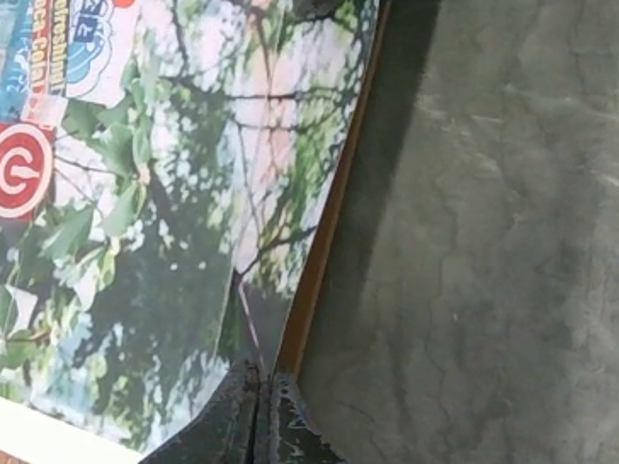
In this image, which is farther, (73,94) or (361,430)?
(73,94)

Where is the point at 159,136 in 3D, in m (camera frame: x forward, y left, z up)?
(0.194, 0.039, 0.025)

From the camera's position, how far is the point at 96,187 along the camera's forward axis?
200 mm

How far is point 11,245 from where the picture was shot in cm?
21.0

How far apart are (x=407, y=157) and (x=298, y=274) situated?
36mm

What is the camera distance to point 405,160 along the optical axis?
0.165m

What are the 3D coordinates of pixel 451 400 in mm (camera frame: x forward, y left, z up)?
(151, -29, -35)

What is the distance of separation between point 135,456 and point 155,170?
0.073m

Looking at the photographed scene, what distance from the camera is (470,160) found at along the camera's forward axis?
0.522 ft

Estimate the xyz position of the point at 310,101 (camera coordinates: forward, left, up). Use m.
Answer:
(0.173, 0.000, 0.030)

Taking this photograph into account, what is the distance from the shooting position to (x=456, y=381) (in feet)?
0.495

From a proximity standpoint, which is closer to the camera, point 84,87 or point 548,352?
point 548,352

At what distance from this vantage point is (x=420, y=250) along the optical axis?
16.0cm

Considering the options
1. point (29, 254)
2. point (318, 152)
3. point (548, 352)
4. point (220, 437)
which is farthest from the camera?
point (29, 254)

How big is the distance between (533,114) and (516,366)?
0.052 m

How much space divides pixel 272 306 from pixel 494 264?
0.049 m

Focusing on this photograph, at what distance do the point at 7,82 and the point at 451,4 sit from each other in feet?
0.439

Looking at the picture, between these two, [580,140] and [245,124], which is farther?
[245,124]

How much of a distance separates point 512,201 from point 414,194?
0.070ft

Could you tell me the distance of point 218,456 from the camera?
0.093 meters

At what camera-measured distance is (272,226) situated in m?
0.171

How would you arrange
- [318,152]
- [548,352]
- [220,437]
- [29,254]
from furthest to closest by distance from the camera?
[29,254] → [318,152] → [548,352] → [220,437]

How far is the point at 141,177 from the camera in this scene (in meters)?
0.194
